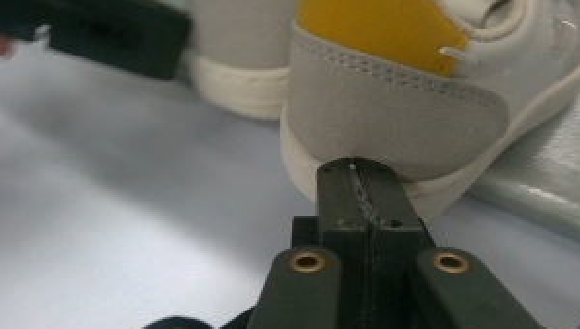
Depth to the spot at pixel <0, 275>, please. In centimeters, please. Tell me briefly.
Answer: The z-distance from the camera to the spot at pixel <0, 275> is 15.2cm.
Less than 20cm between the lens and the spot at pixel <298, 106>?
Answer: yes
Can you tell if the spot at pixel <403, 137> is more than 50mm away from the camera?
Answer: yes
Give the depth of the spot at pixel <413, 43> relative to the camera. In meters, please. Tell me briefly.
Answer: The spot at pixel <413, 43> appears at a camera distance of 0.080m.
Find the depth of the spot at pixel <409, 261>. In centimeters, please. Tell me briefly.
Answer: From the viewpoint of this photo, the spot at pixel <409, 261> is 7.1cm away.
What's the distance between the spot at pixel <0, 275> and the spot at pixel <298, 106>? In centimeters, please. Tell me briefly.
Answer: The Euclidean distance from the spot at pixel <0, 275> to the spot at pixel <298, 106> measures 12.8cm.
